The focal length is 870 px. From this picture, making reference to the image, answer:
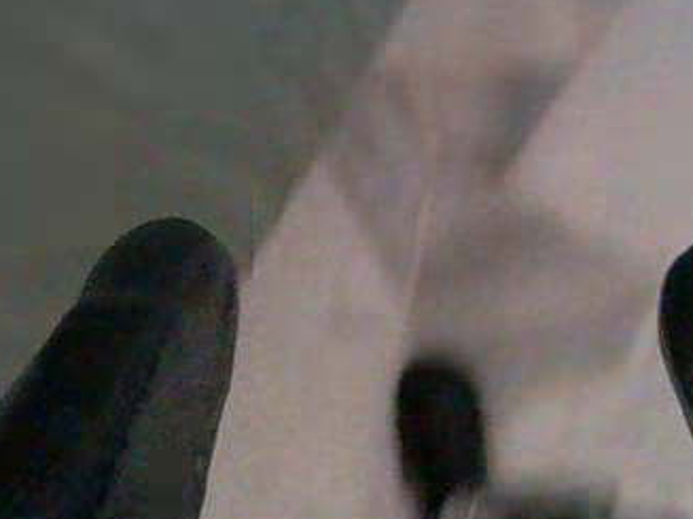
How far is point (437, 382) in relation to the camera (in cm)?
63.0

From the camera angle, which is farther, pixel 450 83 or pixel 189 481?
pixel 450 83

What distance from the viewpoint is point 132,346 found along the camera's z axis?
3.02 inches

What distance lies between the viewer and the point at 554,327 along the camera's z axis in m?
0.64

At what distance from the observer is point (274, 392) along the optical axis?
62.8 cm

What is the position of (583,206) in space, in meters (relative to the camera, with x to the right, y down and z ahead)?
(0.180, -0.040, 0.639)

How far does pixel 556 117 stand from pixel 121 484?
61.2 cm

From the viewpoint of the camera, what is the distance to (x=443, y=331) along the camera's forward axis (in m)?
0.63

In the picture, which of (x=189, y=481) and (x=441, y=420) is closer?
(x=189, y=481)

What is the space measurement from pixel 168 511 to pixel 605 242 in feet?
1.96

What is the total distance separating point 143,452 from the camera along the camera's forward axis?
7.2cm

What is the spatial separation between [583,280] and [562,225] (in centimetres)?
4.4

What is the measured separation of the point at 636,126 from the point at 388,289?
0.23 meters

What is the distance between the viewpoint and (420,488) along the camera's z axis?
2.053 ft

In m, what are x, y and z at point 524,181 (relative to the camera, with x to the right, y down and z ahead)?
(0.135, -0.059, 0.638)

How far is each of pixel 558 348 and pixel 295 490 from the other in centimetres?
21.7

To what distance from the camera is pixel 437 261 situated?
63.4 cm

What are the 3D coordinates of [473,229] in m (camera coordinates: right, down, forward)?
(0.096, -0.022, 0.636)

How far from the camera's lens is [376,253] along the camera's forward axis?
63.3 cm

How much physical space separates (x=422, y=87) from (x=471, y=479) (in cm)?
29.0
